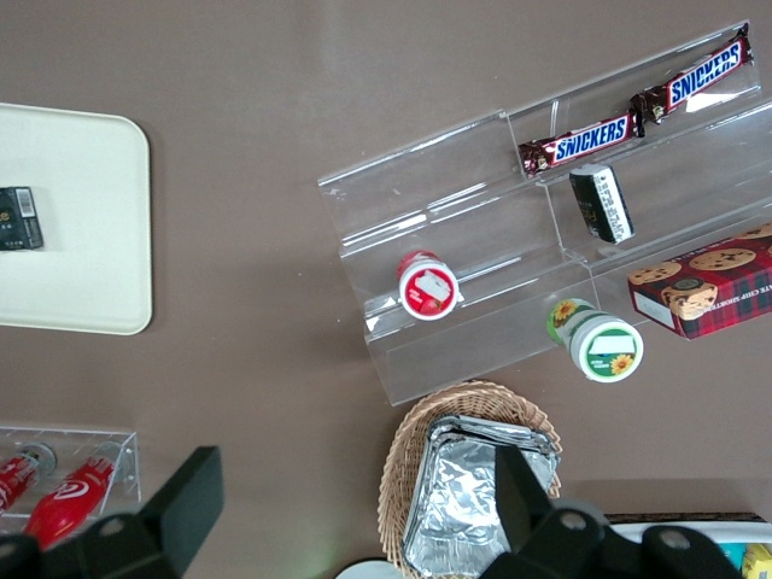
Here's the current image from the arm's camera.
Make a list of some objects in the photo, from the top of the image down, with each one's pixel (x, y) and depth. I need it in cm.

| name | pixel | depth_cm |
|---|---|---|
| chocolate candy bar | [537, 156] | 50.0 |
| small black box | [596, 188] | 43.3 |
| clear plastic tray | [518, 245] | 57.5 |
| white red-lidded jar | [428, 288] | 40.7 |
| white green-lidded jar | [604, 346] | 36.8 |
| woven wicker basket | [490, 401] | 60.5 |
| silver foil package | [454, 526] | 56.3 |

